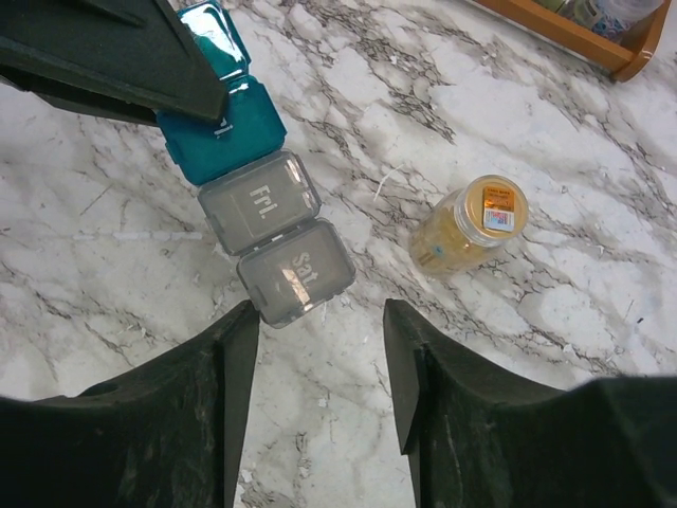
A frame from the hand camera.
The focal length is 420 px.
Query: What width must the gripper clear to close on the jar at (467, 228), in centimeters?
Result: 4.6 cm
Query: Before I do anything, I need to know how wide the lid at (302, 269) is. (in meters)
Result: 0.027 m
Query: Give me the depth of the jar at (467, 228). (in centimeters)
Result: 23.8 cm
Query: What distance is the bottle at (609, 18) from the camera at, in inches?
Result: 14.0 in
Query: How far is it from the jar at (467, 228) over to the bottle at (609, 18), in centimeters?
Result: 27.4 cm
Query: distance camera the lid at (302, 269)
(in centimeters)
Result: 14.8 cm
